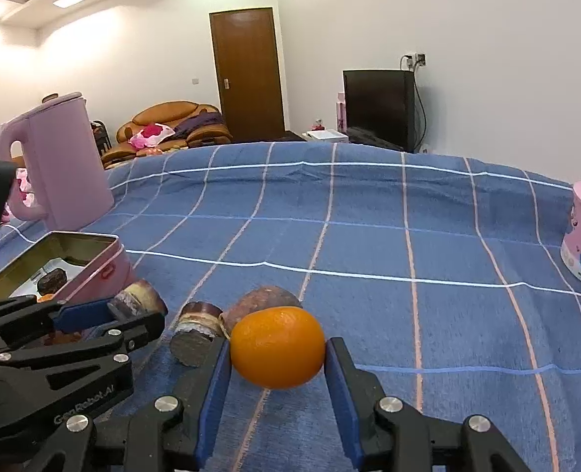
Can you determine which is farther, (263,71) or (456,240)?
(263,71)

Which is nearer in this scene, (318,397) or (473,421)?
(473,421)

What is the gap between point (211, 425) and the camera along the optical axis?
0.071m

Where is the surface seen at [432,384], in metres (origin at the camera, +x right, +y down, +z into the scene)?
(0.086, 0.085, 0.151)

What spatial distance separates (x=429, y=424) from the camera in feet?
0.216

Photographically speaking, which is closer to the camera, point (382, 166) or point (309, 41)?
point (382, 166)

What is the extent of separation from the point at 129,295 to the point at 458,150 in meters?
1.514

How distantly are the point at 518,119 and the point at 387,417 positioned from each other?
4.182 feet

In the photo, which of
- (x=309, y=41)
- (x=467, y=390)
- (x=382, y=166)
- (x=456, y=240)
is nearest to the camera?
(x=467, y=390)

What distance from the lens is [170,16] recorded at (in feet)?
10.424

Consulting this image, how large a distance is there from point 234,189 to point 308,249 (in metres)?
0.163

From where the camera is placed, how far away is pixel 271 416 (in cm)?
14.5

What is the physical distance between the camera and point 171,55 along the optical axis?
11.320 feet

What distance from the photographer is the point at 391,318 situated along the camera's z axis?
205mm

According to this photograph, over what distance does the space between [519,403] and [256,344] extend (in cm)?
16.2

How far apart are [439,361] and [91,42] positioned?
193.15 inches

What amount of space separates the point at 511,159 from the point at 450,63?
0.561 meters

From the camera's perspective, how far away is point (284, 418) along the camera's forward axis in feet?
0.472

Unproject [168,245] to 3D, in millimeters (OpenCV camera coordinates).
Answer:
(-135, 9, 320)

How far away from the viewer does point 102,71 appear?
3211 mm

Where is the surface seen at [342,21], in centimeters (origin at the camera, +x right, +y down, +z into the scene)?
(44.3, -177.0, 202.4)

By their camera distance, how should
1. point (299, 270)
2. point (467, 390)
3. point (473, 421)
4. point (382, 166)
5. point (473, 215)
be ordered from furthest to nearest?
point (382, 166) > point (473, 215) > point (299, 270) > point (467, 390) > point (473, 421)

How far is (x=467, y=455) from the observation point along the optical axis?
0.051 meters
